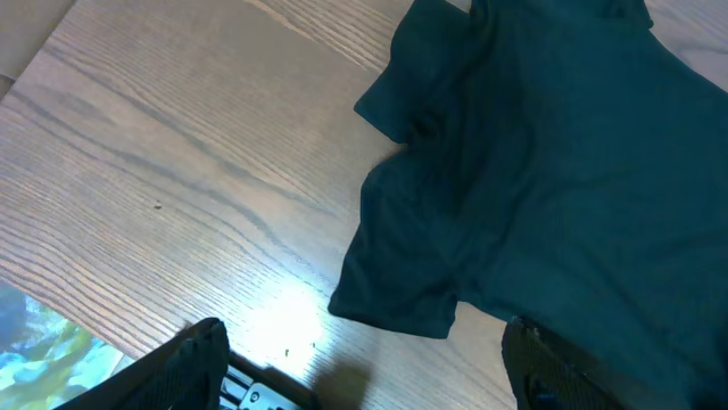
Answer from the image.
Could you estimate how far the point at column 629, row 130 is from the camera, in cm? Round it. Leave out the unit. 48
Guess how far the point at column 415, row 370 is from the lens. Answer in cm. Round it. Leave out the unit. 44
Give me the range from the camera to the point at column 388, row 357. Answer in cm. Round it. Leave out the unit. 44
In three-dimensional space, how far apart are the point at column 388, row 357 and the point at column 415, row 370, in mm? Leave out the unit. 36
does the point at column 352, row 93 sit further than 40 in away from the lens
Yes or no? No
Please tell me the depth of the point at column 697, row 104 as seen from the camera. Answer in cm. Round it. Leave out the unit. 48
